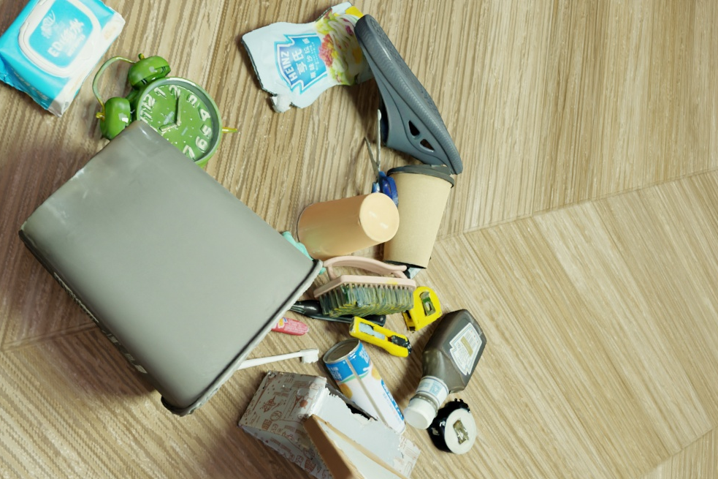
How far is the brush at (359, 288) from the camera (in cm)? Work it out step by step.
Edges: (315, 289), (415, 289)
True size across the line of sight ≈ 12.8 cm
Size in pixels = 415 − 315 = 100 px
Focal length ≈ 670 px
Depth = focal length × true size ÷ size in pixels = 670 × 12.8 ÷ 100 = 85.8 cm
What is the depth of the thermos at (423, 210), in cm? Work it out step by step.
Edges: (421, 164), (416, 268)
True size across the line of sight ≈ 14.2 cm
Size in pixels = √((421 − 416)² + (268 − 164)²) = 104 px
Depth = focal length × true size ÷ size in pixels = 670 × 14.2 ÷ 104 = 91.5 cm
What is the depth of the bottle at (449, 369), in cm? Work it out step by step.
Edges: (470, 313), (415, 428)
True size across the line of sight ≈ 17.3 cm
Size in pixels = √((470 − 415)² + (428 − 313)²) = 127 px
Depth = focal length × true size ÷ size in pixels = 670 × 17.3 ÷ 127 = 91.3 cm
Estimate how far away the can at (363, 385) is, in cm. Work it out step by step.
Edges: (344, 340), (399, 433)
True size across the line of sight ≈ 13.9 cm
Size in pixels = √((399 − 344)² + (433 − 340)²) = 108 px
Depth = focal length × true size ÷ size in pixels = 670 × 13.9 ÷ 108 = 86.2 cm
